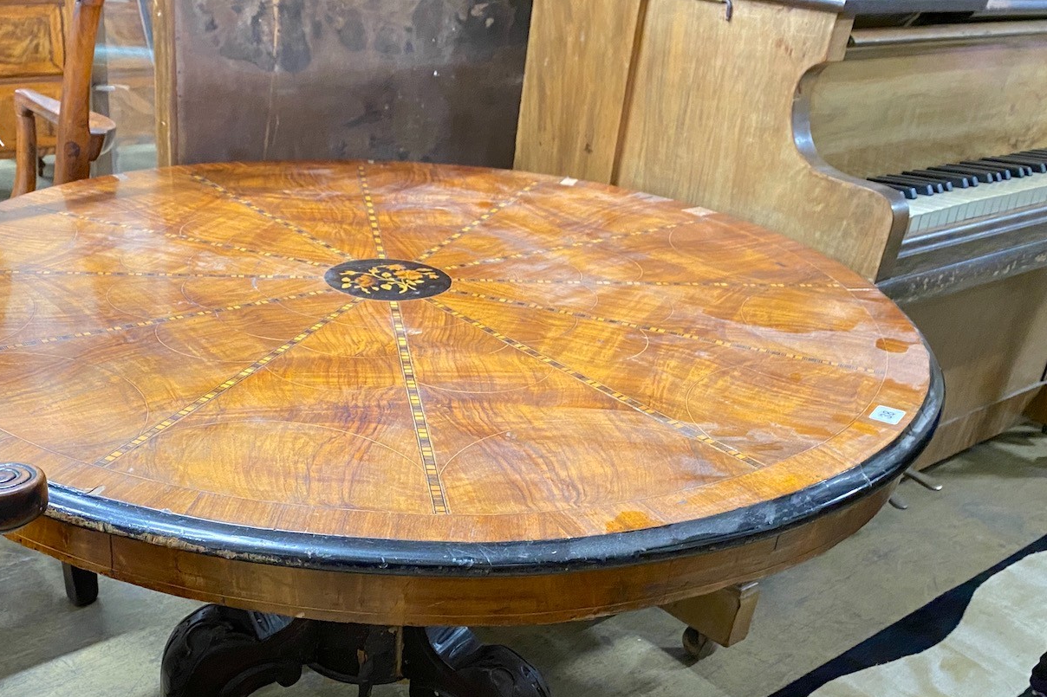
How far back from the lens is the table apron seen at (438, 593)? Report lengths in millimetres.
Close to 1349 mm.
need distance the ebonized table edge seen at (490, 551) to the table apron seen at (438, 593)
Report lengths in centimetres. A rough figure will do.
It's about 7 cm.
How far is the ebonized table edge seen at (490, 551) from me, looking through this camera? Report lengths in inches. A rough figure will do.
I'd estimate 52 in.
